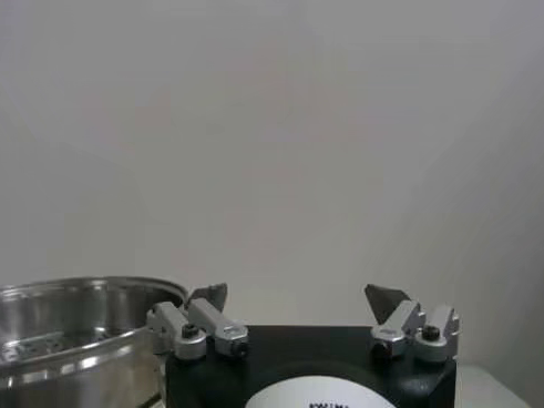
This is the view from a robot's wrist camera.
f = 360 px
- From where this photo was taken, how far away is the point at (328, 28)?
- Approx. 571 millimeters.
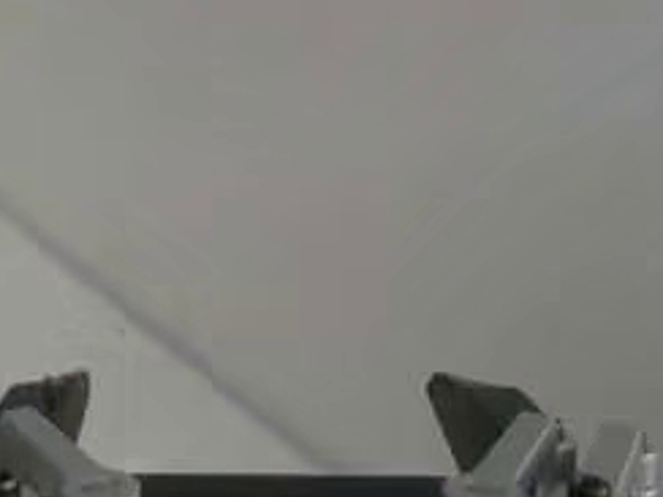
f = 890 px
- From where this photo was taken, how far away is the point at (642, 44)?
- Approx. 450 millimeters.
